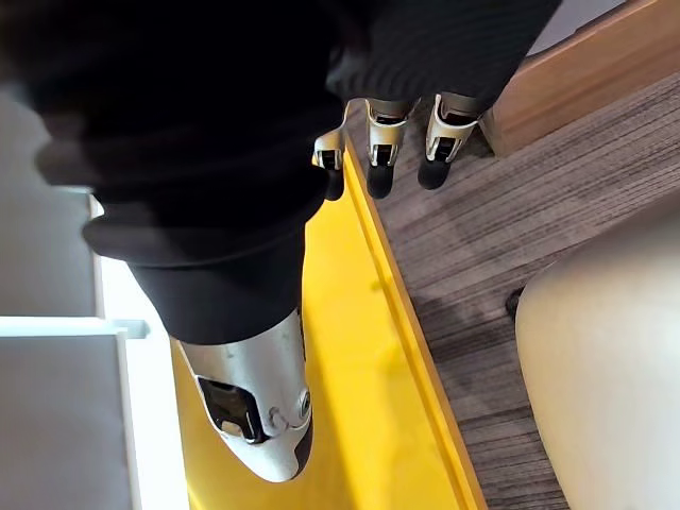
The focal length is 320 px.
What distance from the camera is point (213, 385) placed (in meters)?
0.064

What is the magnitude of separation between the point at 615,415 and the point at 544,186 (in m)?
0.565

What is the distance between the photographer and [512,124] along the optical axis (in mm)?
540

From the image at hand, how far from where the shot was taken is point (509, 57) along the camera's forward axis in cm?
6.1

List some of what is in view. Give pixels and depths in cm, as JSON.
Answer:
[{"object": "wood-pattern floor", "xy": [500, 255], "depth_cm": 57.4}]

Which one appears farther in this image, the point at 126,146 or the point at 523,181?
the point at 523,181

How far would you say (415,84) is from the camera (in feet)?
0.204

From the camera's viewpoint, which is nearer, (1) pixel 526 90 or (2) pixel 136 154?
(2) pixel 136 154

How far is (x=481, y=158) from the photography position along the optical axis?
24.44 inches

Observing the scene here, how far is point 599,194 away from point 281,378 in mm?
651

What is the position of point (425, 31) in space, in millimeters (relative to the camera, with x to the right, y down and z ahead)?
(14, -35, 48)

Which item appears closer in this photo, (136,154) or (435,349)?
(136,154)

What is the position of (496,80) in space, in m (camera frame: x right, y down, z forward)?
(0.036, -0.041, 0.070)

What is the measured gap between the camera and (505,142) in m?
0.576

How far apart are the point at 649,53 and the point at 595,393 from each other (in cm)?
60.6

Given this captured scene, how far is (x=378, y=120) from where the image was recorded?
0.157 m

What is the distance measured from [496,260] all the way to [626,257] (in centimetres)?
50.5

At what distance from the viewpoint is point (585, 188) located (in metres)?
0.531
